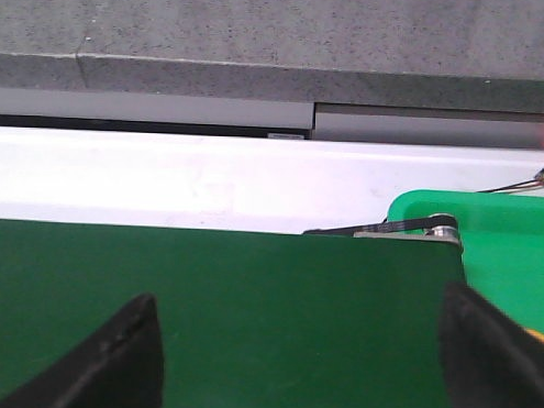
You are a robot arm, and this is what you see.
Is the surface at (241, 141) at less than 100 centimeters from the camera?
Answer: Yes
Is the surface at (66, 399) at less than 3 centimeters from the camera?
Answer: No
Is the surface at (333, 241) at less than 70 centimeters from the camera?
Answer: Yes
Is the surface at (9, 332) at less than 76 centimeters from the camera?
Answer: Yes
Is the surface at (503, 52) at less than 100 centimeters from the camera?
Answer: Yes
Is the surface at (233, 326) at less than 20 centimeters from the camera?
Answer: No
